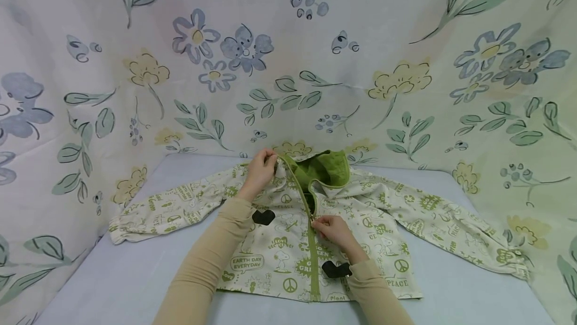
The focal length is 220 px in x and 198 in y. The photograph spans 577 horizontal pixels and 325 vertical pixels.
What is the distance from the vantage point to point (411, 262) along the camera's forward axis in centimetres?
50.5

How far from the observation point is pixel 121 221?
21.91 inches

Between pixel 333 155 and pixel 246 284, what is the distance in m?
0.392

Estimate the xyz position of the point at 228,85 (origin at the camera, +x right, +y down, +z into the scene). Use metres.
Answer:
(-0.154, -0.217, 0.560)

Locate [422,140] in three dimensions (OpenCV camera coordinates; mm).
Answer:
(399, -74, 654)

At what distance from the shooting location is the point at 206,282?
1.115ft

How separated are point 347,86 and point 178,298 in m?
0.573

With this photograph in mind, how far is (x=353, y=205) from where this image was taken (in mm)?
607

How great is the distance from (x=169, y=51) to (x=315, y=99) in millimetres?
367

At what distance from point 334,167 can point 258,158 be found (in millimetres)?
224

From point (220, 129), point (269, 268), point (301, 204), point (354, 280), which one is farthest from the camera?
point (220, 129)

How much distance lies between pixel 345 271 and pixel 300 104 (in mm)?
456

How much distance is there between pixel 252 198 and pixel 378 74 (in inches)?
16.56

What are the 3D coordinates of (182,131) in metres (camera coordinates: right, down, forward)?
(-0.340, -0.109, 0.707)

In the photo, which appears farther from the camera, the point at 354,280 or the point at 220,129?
the point at 220,129

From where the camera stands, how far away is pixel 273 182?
56.5 centimetres

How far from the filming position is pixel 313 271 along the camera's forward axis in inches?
19.45

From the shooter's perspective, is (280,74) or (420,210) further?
(420,210)

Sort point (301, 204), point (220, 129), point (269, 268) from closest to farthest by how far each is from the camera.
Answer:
point (269, 268)
point (301, 204)
point (220, 129)

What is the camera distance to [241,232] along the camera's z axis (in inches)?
16.19

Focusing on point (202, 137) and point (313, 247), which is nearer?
point (313, 247)

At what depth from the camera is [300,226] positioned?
56.6 cm

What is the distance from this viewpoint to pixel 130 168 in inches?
24.01
